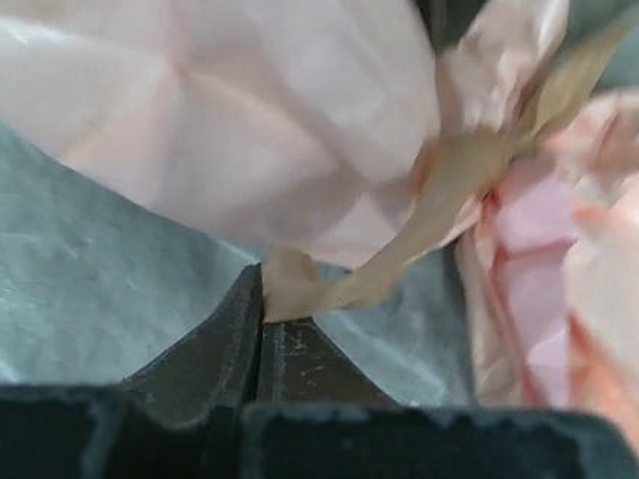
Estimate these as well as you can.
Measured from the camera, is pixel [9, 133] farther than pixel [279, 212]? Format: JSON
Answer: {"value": true}
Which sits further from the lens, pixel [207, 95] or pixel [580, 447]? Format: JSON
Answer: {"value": "pixel [207, 95]"}
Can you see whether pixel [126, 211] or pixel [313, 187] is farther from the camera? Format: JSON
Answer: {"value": "pixel [126, 211]"}
